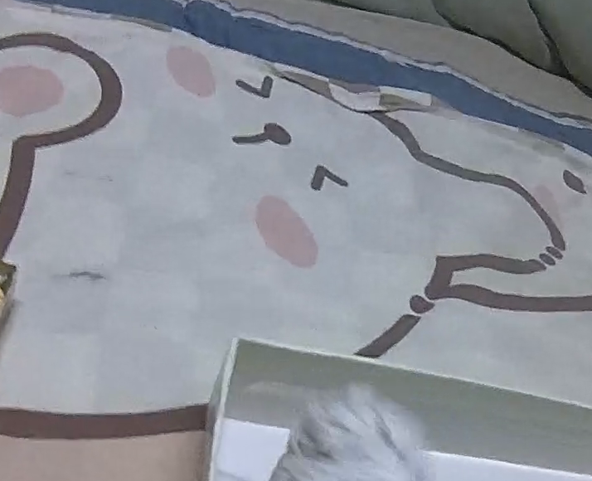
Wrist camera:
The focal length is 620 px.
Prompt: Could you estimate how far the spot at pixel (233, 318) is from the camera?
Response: Along the camera's viewing axis, the spot at pixel (233, 318) is 271 mm out.

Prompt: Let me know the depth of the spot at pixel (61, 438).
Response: The spot at pixel (61, 438) has a depth from the camera of 204 mm.

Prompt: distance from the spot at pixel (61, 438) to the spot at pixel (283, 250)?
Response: Measured in 3D, the distance from the spot at pixel (61, 438) to the spot at pixel (283, 250) is 146 mm.

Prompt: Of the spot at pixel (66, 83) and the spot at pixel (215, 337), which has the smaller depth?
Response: Comparing the spot at pixel (66, 83) with the spot at pixel (215, 337), the nearer to the camera is the spot at pixel (215, 337).

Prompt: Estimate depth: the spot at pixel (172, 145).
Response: The depth of the spot at pixel (172, 145) is 329 mm.

